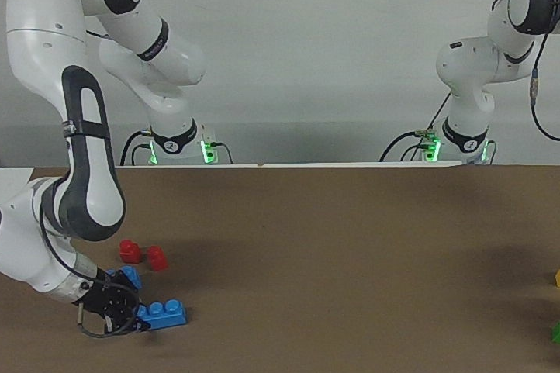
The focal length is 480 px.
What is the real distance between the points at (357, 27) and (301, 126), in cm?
45.9
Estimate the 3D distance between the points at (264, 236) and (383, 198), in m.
0.314
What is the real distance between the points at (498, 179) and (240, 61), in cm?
100.6
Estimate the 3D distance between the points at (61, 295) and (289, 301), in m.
0.427
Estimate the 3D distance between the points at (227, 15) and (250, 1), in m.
0.092
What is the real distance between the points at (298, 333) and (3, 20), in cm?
70.7
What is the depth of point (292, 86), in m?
1.774
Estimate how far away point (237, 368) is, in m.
0.920
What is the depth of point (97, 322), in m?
0.970
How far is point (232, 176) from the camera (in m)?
1.217
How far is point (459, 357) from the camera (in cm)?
94.1
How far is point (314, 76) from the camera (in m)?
1.739
